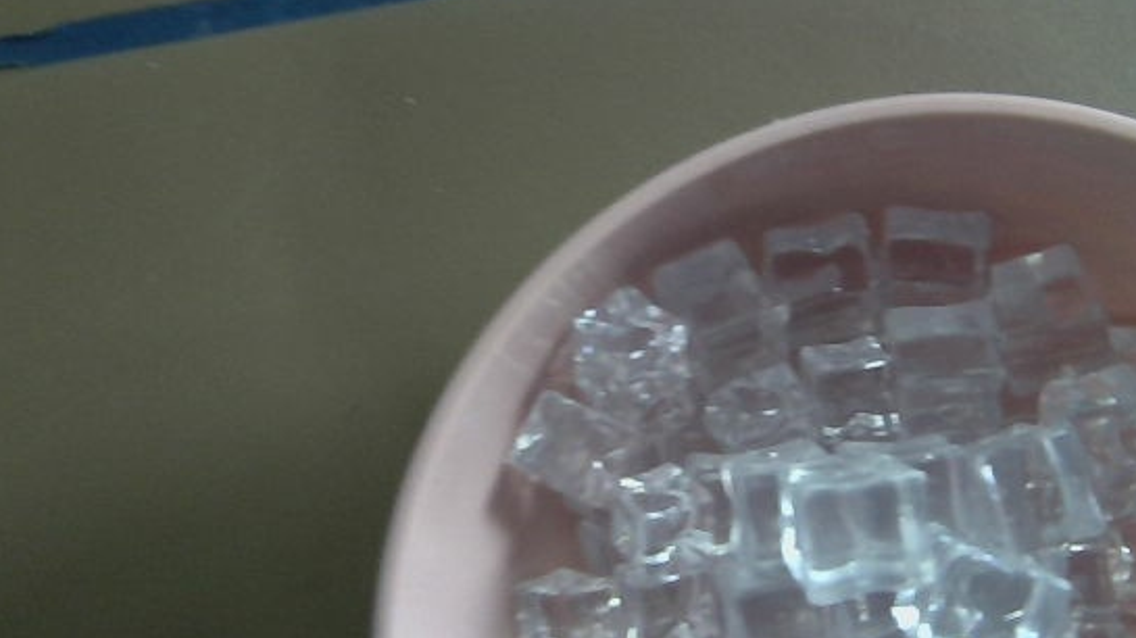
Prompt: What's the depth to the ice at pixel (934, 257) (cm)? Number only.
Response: 21.2

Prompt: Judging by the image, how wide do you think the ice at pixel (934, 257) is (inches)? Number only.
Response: 0.9

